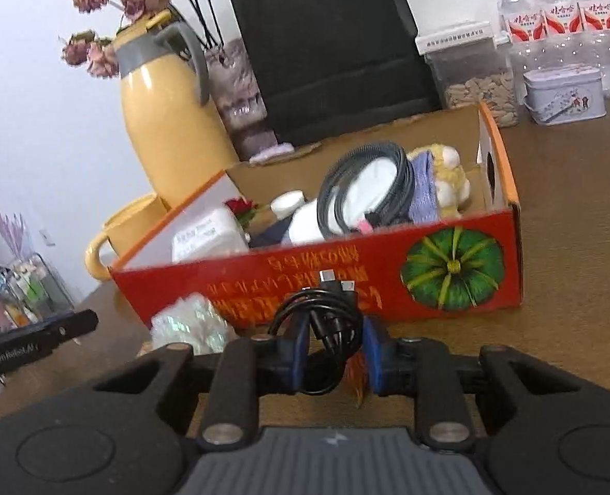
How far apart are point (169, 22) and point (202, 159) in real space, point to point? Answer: 21.9 cm
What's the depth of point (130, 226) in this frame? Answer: 46.8 cm
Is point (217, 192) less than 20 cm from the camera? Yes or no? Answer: No
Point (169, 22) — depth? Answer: 47.4 cm
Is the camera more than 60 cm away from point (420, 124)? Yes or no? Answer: No
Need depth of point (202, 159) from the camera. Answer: 51.3 cm
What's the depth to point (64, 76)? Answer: 87.2 cm
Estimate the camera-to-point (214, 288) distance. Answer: 27.1 cm
